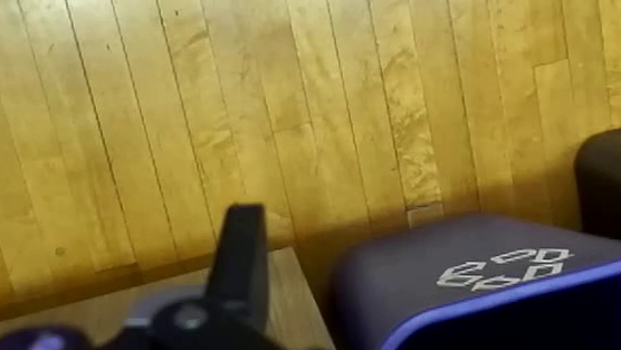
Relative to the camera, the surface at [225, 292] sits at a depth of 5 inches.
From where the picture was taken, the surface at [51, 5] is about 43 inches away.
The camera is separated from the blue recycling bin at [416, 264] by 39 inches.
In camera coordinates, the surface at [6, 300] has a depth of 46 inches.
